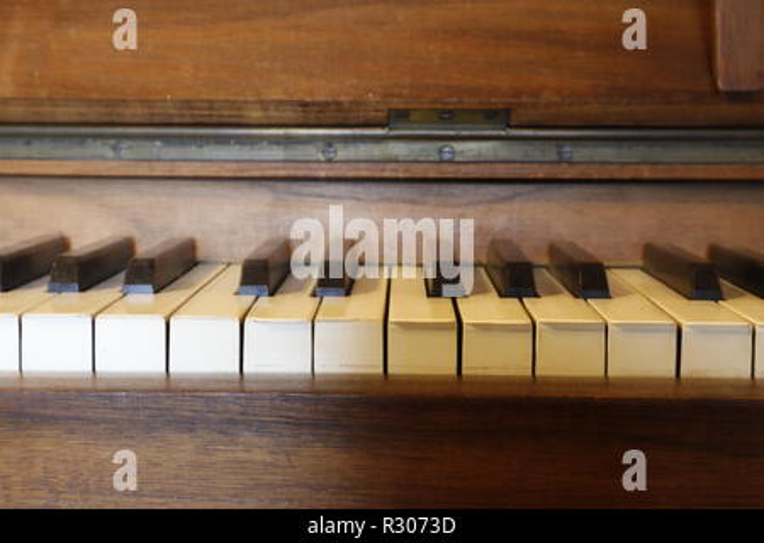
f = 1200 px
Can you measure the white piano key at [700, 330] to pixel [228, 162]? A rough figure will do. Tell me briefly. Around 197 mm, point to point.
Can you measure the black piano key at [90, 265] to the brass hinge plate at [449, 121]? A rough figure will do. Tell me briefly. Around 147 mm, point to point.
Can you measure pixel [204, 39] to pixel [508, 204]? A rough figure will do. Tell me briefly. Around 144 mm, point to point.
